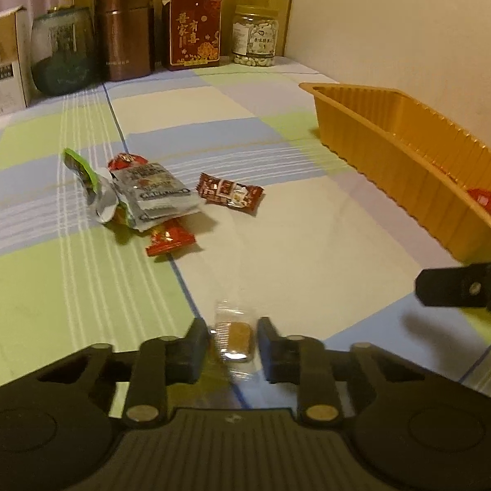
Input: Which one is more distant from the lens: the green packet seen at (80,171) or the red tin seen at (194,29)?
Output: The farther one is the red tin.
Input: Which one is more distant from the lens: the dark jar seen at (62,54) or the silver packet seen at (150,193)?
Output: The farther one is the dark jar.
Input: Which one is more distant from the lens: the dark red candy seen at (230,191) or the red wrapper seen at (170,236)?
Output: The farther one is the dark red candy.
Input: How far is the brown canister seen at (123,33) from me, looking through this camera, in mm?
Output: It's about 415 millimeters away.
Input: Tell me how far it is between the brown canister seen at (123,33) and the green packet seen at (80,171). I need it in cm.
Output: roughly 37.2 centimeters
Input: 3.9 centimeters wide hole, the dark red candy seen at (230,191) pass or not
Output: yep
